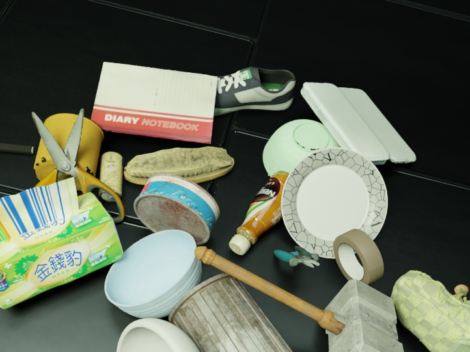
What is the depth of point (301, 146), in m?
1.05
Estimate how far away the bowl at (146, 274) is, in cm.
89.9
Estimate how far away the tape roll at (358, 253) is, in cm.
97.5
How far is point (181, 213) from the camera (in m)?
0.93
